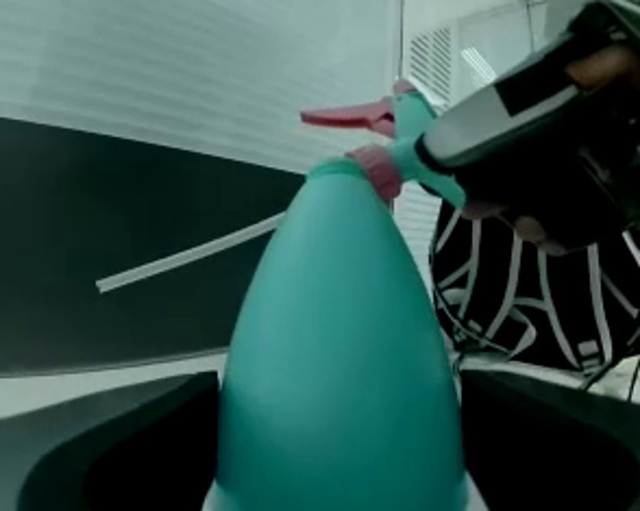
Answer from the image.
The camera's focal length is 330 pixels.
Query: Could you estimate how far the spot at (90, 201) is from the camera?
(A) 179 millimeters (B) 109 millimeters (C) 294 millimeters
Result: C
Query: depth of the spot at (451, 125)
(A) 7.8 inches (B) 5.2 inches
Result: B
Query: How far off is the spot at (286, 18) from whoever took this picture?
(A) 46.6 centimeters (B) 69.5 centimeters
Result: A
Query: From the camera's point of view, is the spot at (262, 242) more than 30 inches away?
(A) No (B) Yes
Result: A
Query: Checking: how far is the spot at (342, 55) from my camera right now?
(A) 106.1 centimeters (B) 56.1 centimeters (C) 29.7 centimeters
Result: B
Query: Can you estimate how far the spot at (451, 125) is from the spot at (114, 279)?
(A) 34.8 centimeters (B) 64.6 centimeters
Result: A
